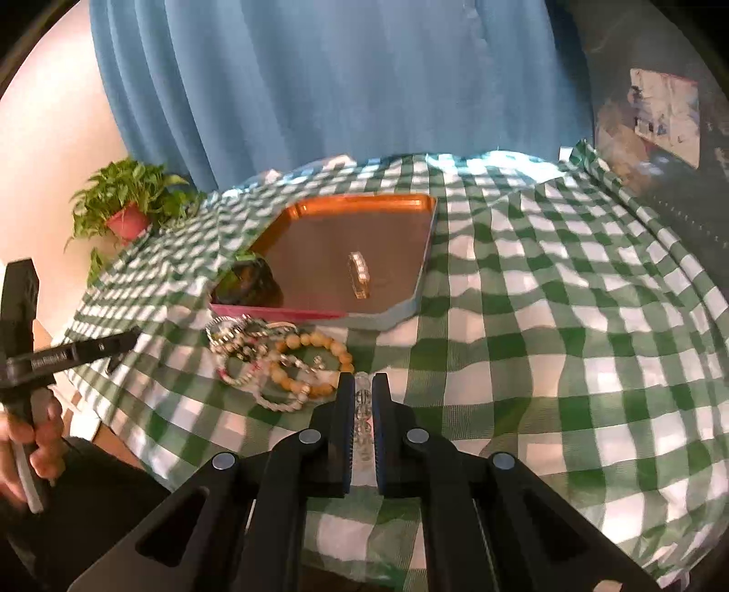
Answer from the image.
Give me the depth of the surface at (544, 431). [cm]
About 13.9 centimetres.
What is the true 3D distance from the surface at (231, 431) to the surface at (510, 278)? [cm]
About 28.3 centimetres.
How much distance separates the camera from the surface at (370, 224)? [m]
About 0.372 metres.
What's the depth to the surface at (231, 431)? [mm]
About 189 millimetres.
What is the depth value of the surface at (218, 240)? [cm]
About 46.1 centimetres.
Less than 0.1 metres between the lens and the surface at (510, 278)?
No.
